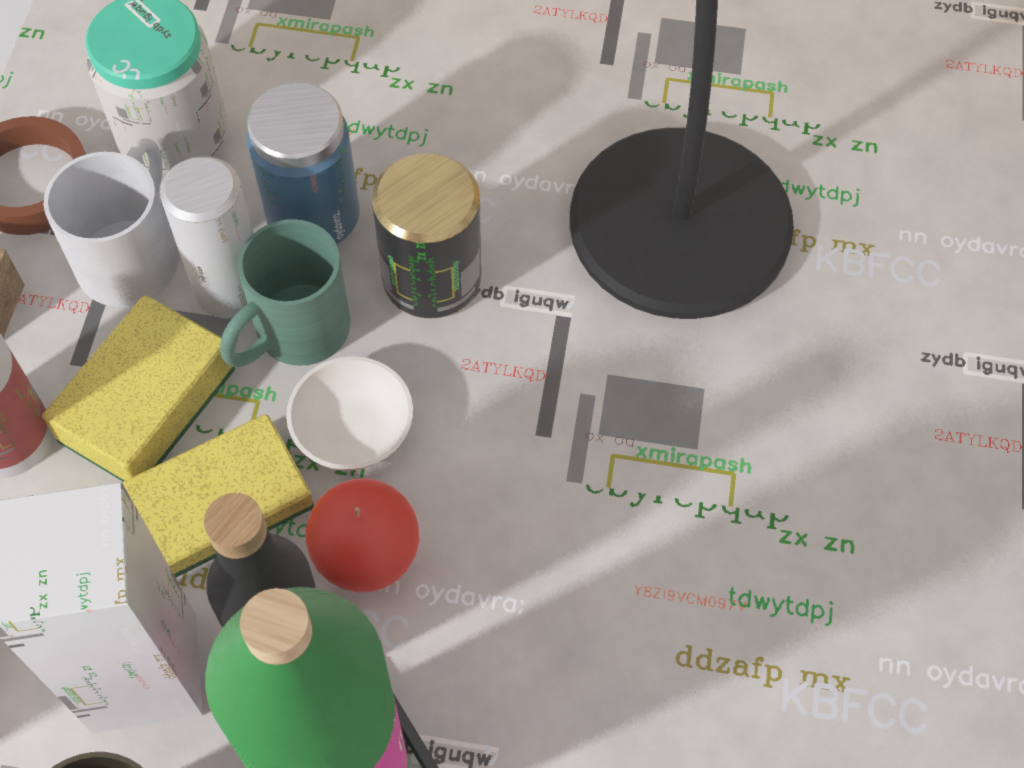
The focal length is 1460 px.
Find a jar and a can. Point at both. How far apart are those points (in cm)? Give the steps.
Jar: at (156, 79), depth ≈ 103.8 cm
Can: at (209, 230), depth ≈ 96.9 cm
Offset in the image plane ≈ 12.6 cm
Depth offset = 103.8 − 96.9 = 6.9 cm
Distance = √(offset in the image plane² + depth offset²) = √(12.6² + 6.9²) = 14.4 cm
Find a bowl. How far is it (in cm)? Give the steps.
Location: (349, 413)
Opposite edges: (287, 413), (412, 413)
Span in pixels = 412 − 287 = 125 px
Real span ≈ 8.7 cm
Distance from the camera = focal length × real span ÷ span in pixels = 1460 × 8.7 ÷ 125 = 101.6 cm
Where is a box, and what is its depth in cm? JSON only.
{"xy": [97, 608], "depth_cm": 74.6}
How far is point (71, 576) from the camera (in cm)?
75.3
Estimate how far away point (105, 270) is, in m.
1.034
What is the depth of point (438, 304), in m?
1.055
